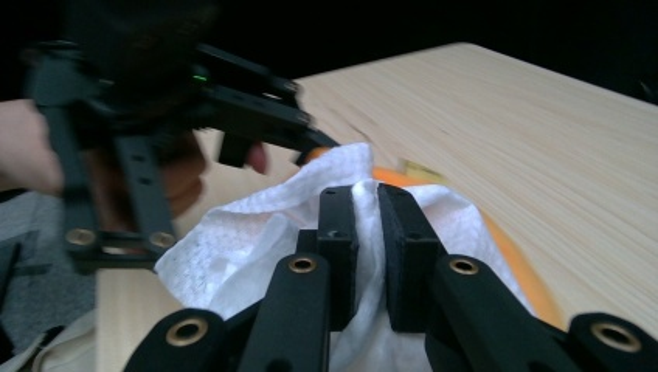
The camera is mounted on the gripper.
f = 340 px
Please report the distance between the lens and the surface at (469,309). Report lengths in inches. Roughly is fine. 2in.
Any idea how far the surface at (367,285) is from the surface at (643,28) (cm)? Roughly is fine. Around 165cm.
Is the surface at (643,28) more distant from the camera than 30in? Yes
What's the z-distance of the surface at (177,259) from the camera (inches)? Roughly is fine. Close to 4in.
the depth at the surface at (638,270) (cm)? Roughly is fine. About 23cm from the camera.
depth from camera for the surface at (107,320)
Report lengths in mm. Around 213mm.
